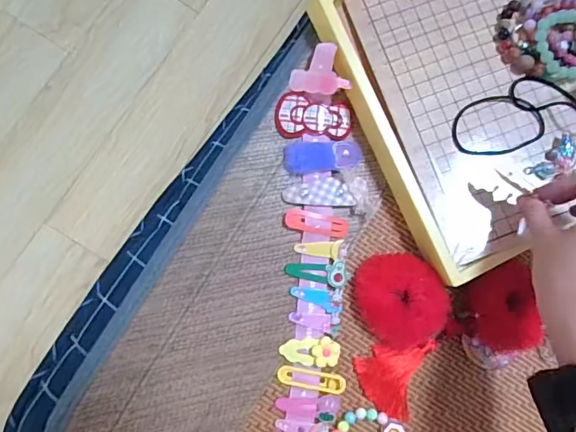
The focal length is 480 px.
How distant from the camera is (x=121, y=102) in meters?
0.91

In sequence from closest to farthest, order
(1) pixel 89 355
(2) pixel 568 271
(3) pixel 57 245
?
1. (2) pixel 568 271
2. (1) pixel 89 355
3. (3) pixel 57 245

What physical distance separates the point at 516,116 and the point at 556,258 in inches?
5.84

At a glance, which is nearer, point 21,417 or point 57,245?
point 21,417

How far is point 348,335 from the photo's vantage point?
16.49 inches

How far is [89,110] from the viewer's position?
0.90 meters

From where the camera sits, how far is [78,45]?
35.97 inches

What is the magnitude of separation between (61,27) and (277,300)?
76.9 centimetres

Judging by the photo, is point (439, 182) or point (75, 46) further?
point (75, 46)

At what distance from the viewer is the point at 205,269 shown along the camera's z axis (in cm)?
40.6

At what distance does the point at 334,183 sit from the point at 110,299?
211 mm

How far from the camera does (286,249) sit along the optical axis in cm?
41.5

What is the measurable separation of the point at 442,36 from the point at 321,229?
0.20m

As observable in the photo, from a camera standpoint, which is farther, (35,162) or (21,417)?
(35,162)

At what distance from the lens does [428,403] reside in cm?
41.9

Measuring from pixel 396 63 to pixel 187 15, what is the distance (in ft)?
2.05

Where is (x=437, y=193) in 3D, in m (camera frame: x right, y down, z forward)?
(0.128, -0.019, 0.403)

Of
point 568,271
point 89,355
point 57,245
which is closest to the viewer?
point 568,271

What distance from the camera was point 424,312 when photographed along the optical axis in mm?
403

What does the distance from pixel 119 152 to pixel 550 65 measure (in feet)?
2.40

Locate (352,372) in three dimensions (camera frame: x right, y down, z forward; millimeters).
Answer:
(57, 137, 417)

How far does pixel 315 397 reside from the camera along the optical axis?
0.41 m

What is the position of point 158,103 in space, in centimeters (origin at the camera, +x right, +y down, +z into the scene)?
(-24.1, -20.9, 90.9)
